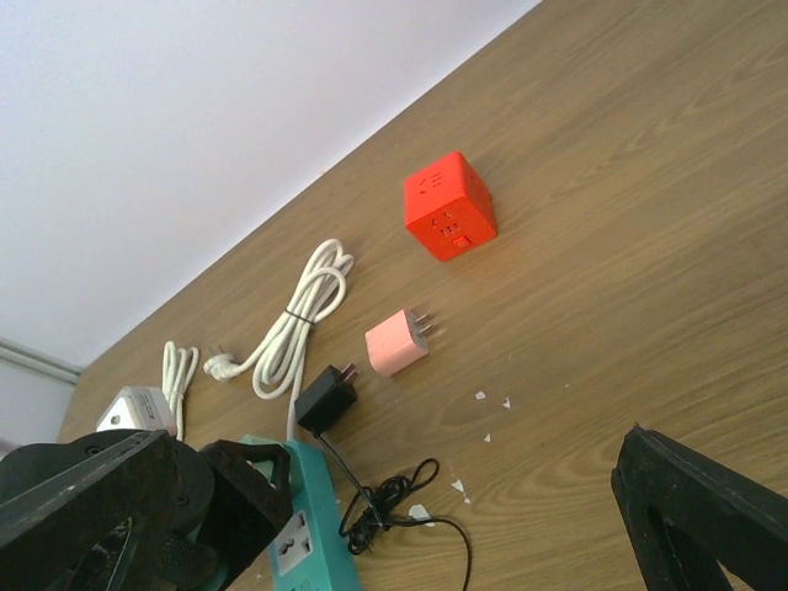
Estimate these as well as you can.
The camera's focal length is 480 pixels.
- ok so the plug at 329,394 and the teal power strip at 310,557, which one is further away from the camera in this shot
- The plug
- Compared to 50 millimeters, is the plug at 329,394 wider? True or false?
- False
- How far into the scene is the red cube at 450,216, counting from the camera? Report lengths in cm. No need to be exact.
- 40 centimeters
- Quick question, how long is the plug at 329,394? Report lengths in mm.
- 65 millimeters
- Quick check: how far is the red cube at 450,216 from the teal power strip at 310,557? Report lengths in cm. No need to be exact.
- 27 centimeters
